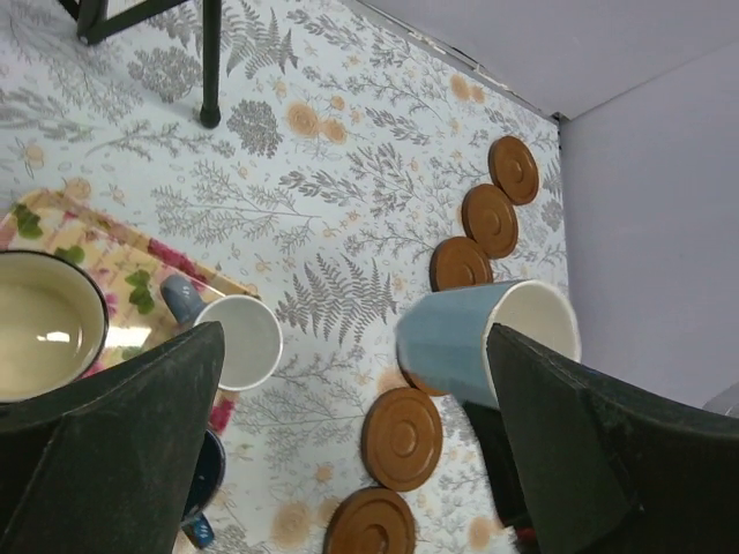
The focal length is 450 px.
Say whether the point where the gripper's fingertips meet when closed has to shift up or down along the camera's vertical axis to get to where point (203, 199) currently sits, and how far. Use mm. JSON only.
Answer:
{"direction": "up", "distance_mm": 94}

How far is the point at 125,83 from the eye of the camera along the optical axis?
1.298ft

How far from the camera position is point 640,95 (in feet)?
2.447

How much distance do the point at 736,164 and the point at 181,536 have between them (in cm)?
81.2

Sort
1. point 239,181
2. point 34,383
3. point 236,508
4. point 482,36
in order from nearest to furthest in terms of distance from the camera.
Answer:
point 34,383 < point 236,508 < point 239,181 < point 482,36

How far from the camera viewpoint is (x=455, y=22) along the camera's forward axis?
25.32 inches

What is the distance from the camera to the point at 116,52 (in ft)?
1.297

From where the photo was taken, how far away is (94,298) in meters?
0.284

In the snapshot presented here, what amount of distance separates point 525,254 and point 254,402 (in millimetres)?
474

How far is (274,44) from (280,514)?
1.575ft

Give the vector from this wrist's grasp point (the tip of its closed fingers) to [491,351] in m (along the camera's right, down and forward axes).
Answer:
(0.045, 0.005, 0.000)

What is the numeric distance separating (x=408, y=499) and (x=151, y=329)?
0.326 meters

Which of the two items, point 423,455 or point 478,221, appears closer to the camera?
point 423,455

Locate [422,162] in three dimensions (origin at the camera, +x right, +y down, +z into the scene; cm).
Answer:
(8.1, -15.7, 59.6)

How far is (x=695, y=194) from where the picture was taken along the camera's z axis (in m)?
0.662

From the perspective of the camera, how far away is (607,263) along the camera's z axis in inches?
29.62

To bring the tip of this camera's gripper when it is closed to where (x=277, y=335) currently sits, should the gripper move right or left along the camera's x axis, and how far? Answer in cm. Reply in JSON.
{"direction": "left", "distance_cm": 6.1}

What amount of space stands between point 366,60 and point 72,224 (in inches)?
15.55

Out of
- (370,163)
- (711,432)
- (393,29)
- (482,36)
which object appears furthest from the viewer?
(482,36)

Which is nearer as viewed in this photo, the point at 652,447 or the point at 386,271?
the point at 652,447

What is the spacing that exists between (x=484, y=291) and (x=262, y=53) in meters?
0.367

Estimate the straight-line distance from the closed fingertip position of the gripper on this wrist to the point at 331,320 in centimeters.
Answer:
33.1

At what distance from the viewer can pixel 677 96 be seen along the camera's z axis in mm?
700

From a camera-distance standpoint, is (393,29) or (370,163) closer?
(370,163)

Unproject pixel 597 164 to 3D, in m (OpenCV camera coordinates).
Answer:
(0.418, -0.206, 0.792)

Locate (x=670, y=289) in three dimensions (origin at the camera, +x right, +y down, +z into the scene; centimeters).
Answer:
(46.5, 1.2, 67.2)

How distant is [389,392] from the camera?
0.498 m
